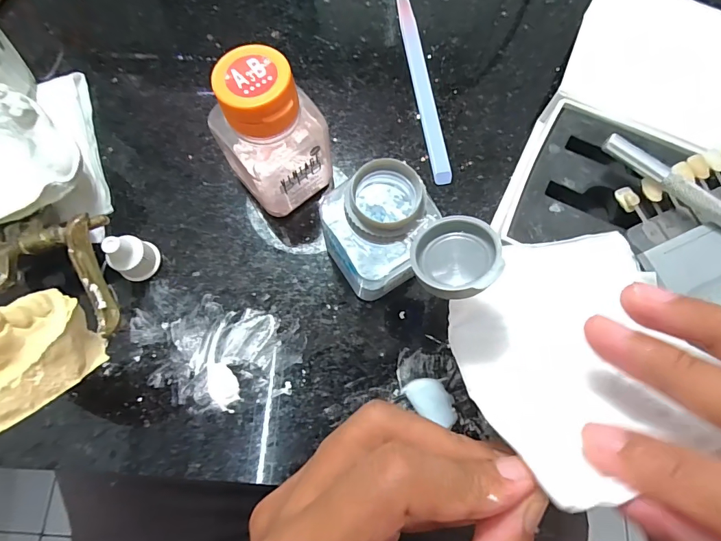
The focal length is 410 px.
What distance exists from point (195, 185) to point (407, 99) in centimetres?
12.5

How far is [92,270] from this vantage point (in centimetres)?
17.6

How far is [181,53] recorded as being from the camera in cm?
23.5

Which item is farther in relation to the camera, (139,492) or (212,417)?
(139,492)

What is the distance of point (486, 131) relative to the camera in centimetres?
22.7

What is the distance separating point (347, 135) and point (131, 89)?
12.4cm

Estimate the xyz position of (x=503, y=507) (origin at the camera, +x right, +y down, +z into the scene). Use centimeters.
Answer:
(4.0, 6.6, 11.4)

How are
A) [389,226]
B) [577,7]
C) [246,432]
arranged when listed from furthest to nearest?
[577,7]
[246,432]
[389,226]

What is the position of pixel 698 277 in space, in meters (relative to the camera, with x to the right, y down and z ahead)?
(0.143, 0.003, 0.172)

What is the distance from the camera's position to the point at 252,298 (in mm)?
200

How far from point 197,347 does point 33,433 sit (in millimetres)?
78

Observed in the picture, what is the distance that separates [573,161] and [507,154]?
36mm

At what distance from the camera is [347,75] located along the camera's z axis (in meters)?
0.23

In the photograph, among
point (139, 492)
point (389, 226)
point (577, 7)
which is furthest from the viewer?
point (139, 492)

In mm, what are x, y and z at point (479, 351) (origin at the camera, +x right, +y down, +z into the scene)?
(44, 30, 152)

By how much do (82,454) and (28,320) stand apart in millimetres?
81

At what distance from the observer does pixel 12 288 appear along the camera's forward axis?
16.4 centimetres

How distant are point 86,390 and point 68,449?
0.03 metres

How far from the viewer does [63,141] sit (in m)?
0.19

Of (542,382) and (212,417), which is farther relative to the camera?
(212,417)

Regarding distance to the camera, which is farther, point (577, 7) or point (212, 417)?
point (577, 7)

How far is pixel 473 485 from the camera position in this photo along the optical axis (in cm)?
11.4

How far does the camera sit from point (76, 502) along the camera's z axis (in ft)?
1.32
